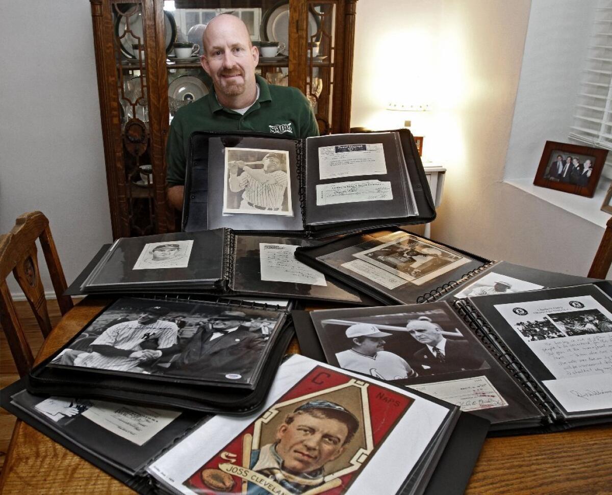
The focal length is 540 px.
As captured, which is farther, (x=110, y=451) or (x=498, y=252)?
(x=498, y=252)

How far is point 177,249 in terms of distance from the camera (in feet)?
3.62

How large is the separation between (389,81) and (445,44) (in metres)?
0.35

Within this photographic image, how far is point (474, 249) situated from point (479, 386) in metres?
1.98

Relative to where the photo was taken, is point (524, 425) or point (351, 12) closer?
point (524, 425)

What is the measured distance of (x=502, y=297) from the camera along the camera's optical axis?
3.02ft

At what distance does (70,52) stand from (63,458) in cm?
230

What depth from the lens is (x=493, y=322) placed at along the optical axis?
0.86 m

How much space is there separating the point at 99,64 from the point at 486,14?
5.61 ft

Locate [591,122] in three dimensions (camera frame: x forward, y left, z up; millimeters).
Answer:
(2125, -1132, 497)

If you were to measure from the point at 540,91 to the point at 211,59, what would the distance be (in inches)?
51.8

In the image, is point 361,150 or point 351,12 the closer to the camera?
point 361,150

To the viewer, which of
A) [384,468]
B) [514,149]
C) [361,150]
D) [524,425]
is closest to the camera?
[384,468]

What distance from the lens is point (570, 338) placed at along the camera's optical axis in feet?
2.70

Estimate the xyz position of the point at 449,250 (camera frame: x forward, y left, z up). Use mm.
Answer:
(1170, -312, -7)

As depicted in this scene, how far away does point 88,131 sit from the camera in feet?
8.53

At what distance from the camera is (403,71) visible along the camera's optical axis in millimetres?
2850

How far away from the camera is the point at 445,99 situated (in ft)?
9.42

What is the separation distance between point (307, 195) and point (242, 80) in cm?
73

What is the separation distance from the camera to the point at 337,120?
252 cm

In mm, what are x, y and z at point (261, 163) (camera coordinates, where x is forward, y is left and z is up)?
(1280, 105, 199)

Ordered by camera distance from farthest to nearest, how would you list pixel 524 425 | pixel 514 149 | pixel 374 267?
pixel 514 149
pixel 374 267
pixel 524 425

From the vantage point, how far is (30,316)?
2.65 meters
